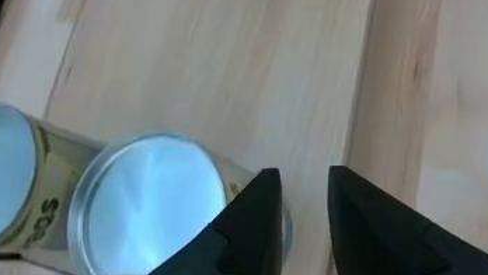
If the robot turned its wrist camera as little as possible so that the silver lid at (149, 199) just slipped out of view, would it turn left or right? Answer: Right
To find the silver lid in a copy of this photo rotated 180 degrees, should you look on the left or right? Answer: Right
